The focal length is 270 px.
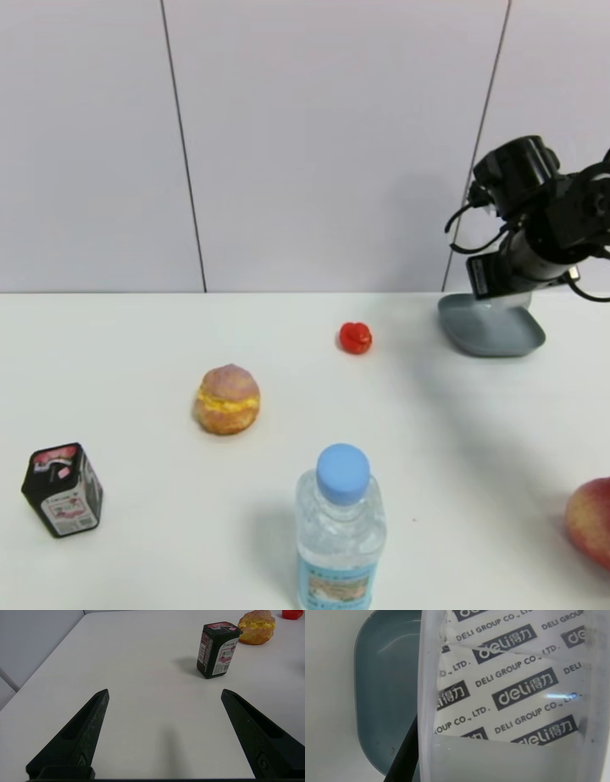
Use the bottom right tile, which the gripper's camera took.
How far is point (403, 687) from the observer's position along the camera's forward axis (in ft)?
0.70

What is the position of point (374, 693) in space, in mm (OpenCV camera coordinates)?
(-63, -2, 207)

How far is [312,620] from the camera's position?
0.21 meters

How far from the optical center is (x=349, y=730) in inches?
7.99

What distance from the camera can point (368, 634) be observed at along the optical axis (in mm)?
208

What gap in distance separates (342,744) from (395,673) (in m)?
0.07

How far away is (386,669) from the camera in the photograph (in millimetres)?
212

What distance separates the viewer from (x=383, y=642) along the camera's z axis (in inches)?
8.39

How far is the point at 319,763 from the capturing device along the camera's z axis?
0.637 feet

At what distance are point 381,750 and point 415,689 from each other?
0.05m

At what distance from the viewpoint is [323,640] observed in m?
0.21

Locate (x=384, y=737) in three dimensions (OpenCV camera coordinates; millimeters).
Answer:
(-56, 31, 205)

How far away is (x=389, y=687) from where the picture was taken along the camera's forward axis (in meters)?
0.21

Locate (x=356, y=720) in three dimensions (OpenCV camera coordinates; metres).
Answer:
(-0.077, 0.019, 0.205)

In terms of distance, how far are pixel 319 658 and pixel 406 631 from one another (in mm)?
69

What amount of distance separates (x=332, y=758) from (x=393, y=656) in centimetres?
9.0

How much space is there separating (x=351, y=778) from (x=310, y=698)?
0.07 metres

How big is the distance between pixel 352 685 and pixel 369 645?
3.3cm
